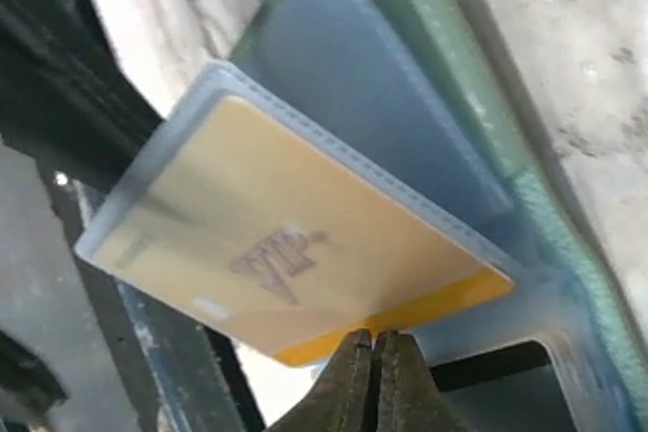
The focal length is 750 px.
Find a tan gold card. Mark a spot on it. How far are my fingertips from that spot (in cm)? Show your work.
Where the fingertips would meet: pixel (386, 350), depth ~ 14.9 cm
Tan gold card: pixel (267, 246), depth ~ 13.4 cm
Forward = object depth - fingertip depth = 13.4 - 14.9 = -1.5 cm
Right of the fingertips ~ -2.1 cm
Down from the fingertips ~ -2.0 cm
Straight-line distance = sqrt(forward**2 + right**2 + down**2) = sqrt((-1.5)**2 + (-2.1)**2 + (-2.0)**2) = 3.3 cm
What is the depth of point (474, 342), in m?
0.134
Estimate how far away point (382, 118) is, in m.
0.132
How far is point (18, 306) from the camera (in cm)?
55.2
